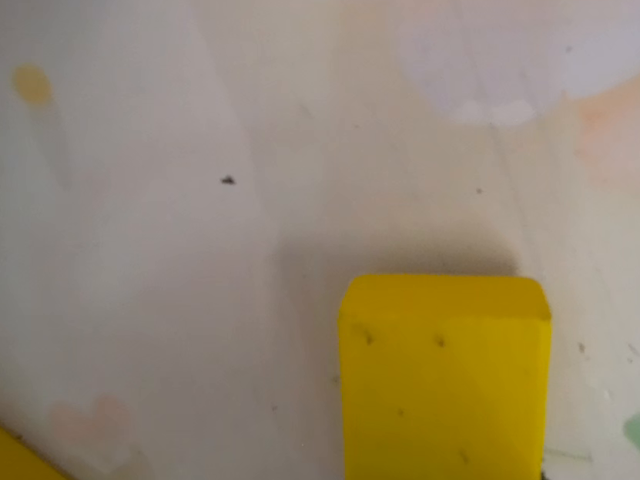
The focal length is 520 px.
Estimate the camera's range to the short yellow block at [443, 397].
About 7.4 cm
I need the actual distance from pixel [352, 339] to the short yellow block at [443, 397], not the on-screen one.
About 1.6 cm
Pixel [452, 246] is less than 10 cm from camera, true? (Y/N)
Y
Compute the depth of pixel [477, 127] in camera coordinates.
About 7.8 cm
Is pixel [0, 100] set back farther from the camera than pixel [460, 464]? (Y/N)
Y
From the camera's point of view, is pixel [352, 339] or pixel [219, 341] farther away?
Pixel [219, 341]
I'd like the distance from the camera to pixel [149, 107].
About 9.3 cm
